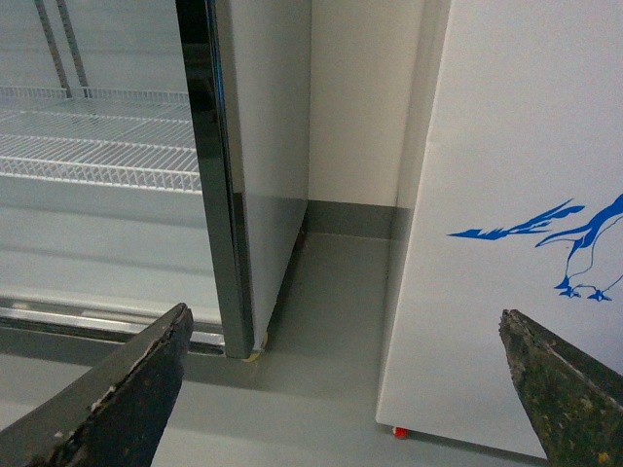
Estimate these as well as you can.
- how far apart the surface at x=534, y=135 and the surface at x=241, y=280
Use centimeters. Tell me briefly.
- distance from the surface at x=534, y=135 to the surface at x=241, y=280 is roughly 38.9 cm
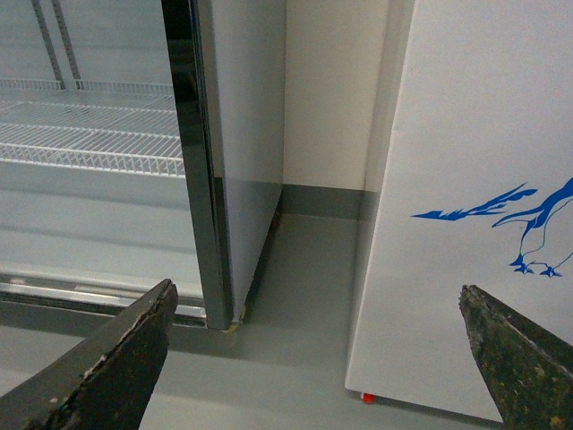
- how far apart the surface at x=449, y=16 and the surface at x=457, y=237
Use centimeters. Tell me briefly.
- distance from the surface at x=449, y=16 to the surface at x=457, y=237 is roughly 22.1 cm
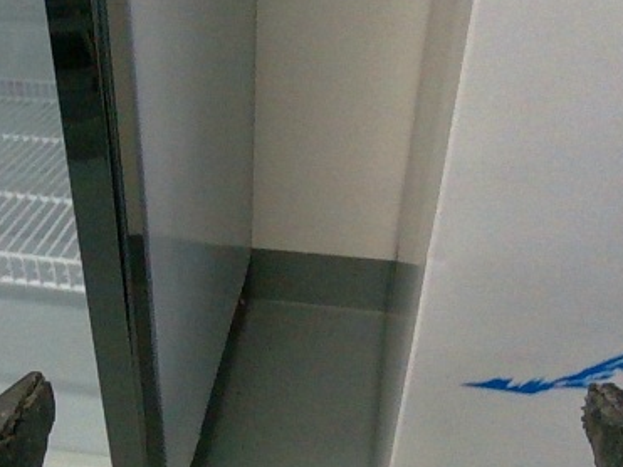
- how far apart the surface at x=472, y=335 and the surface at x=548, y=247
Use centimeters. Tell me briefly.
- distance from the surface at x=472, y=335 to the surface at x=548, y=247 is roughly 7.3 cm
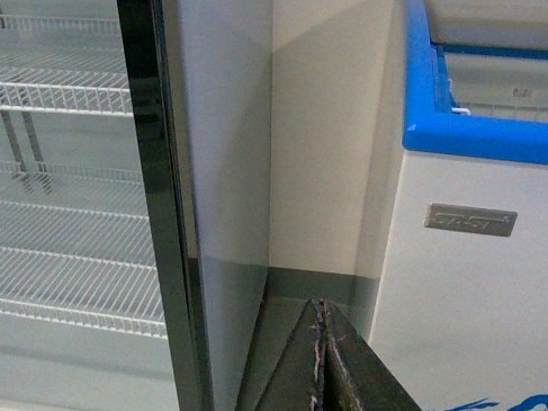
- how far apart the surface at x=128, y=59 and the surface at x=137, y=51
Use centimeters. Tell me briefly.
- distance from the surface at x=128, y=59 to the surface at x=137, y=51 is roughly 1.1 cm
